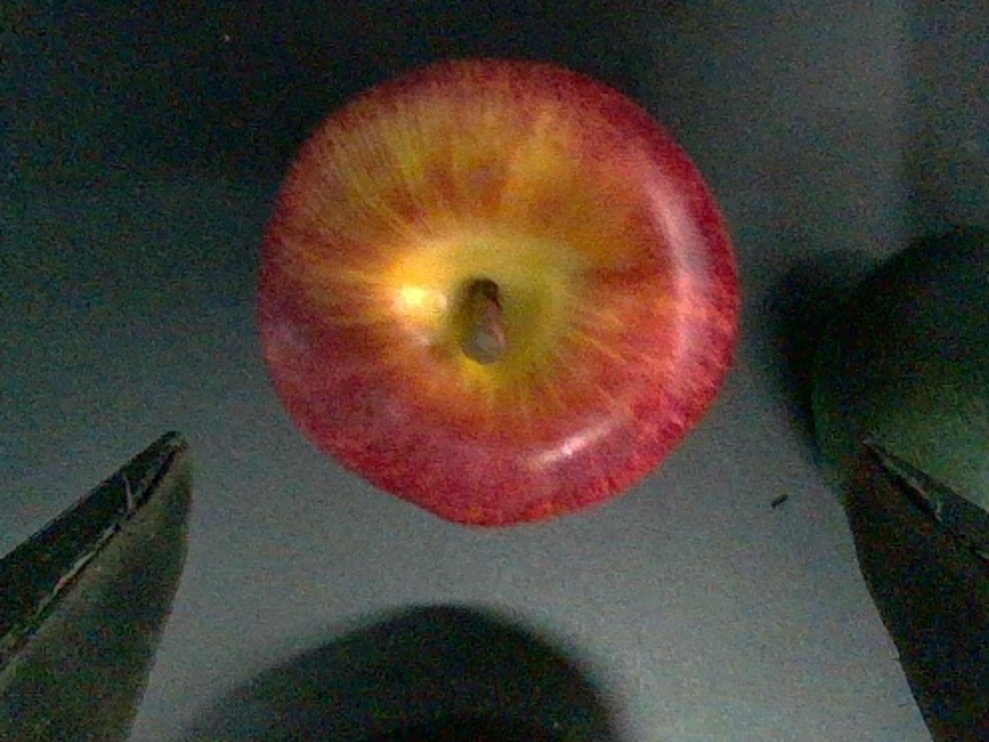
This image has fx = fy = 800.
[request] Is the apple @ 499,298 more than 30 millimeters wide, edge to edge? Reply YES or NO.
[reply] YES
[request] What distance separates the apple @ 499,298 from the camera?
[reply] Roughly 11 centimeters.
